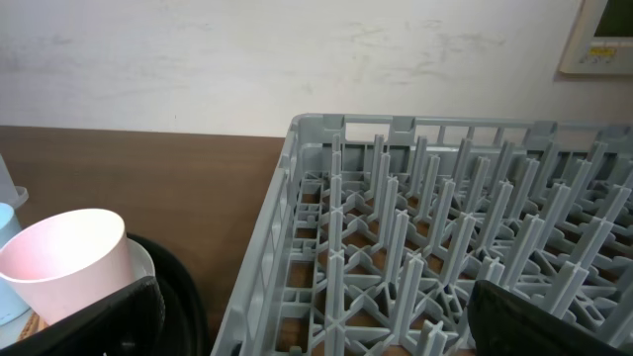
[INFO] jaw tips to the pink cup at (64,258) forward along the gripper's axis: 134 mm.
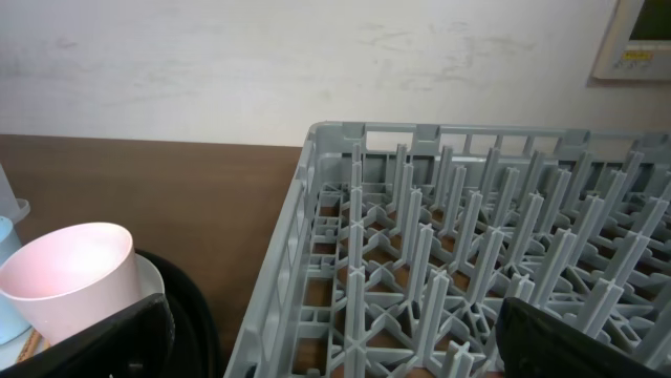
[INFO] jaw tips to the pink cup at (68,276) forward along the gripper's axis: 133 mm.
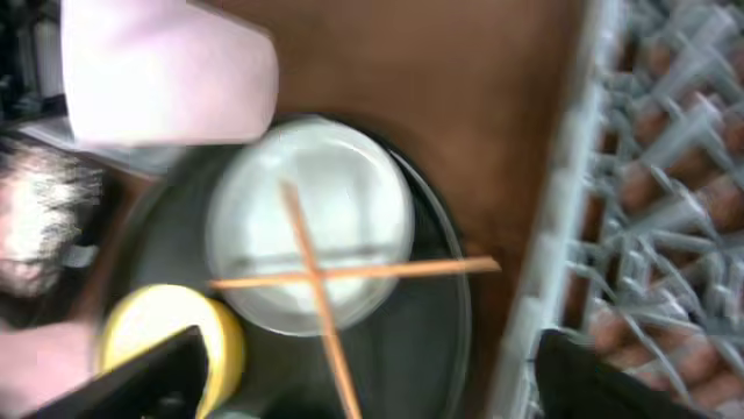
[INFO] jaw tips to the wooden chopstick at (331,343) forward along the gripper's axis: 156 mm.
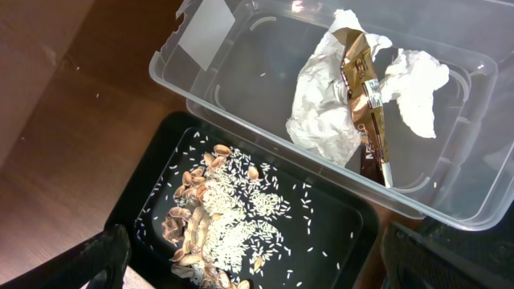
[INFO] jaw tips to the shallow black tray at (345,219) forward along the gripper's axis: 146 mm.
